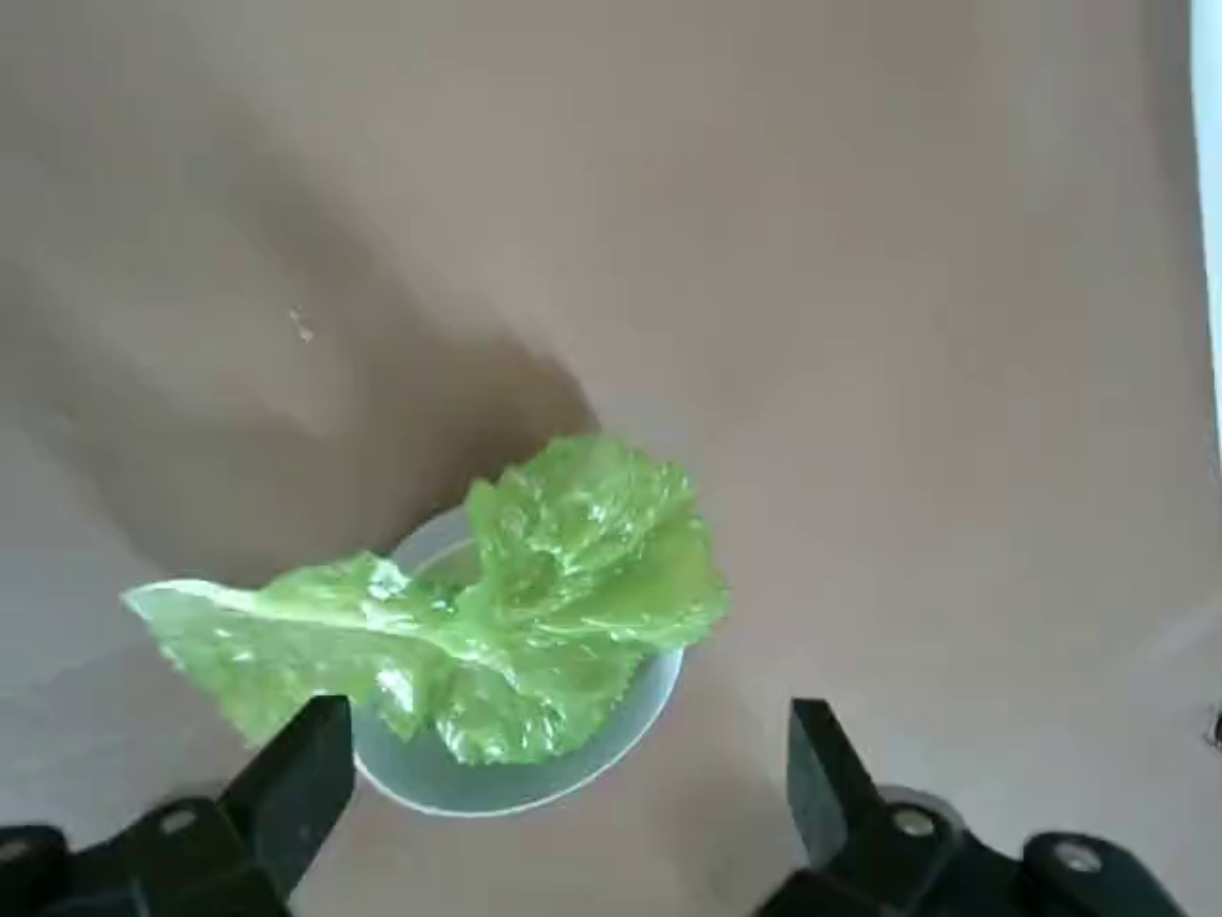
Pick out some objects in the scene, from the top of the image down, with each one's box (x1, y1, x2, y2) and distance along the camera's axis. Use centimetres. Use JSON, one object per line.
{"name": "green lettuce leaf", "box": [124, 436, 726, 762], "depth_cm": 19.3}
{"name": "white bowl", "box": [353, 508, 684, 818], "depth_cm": 25.0}

